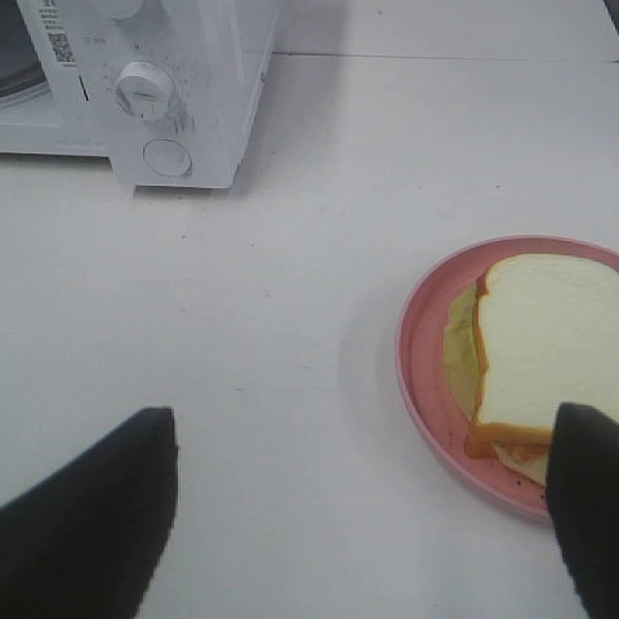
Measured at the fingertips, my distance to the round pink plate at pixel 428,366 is 11.8 in.
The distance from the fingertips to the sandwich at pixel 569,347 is 11.1 in.
